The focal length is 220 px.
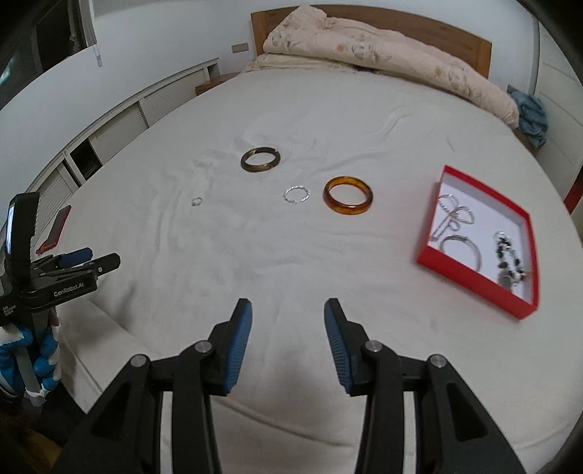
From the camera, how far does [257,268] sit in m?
0.267

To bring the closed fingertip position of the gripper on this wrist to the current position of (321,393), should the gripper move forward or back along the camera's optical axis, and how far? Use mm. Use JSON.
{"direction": "forward", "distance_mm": 47}

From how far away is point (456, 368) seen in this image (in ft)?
0.538

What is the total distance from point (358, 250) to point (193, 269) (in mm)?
212

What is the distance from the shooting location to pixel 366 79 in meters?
0.839

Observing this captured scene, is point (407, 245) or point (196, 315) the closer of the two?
point (196, 315)

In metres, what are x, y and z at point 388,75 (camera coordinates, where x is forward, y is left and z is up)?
(0.902, -0.573, 0.969)

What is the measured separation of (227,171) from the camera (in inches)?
15.63

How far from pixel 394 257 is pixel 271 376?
7.76 inches

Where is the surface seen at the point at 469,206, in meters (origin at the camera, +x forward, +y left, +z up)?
(0.287, -0.311, 0.066)

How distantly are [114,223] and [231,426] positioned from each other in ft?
1.395

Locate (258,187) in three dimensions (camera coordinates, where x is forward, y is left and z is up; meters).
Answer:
(0.357, 0.049, 0.094)

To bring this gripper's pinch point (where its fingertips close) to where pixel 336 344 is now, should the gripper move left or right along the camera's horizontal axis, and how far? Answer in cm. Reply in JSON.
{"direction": "right", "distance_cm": 2.0}

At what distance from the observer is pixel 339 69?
979mm

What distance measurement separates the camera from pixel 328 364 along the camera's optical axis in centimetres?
19.4

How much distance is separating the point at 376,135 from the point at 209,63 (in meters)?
1.945

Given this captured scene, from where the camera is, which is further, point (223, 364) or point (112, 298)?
point (112, 298)

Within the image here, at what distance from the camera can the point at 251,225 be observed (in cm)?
30.9

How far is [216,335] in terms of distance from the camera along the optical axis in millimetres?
85

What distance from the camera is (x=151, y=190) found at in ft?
1.320

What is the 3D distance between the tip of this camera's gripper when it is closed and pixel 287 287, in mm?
119

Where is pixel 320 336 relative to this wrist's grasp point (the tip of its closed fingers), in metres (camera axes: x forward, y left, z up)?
(0.082, -0.031, -0.055)

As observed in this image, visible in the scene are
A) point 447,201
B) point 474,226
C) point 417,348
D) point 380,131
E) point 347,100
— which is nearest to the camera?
point 417,348

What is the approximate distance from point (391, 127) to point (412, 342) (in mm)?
503

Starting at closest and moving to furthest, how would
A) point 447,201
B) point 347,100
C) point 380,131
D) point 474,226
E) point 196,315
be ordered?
point 196,315 → point 474,226 → point 447,201 → point 380,131 → point 347,100

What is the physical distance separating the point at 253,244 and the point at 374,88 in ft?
2.920

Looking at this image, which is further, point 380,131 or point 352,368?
point 380,131
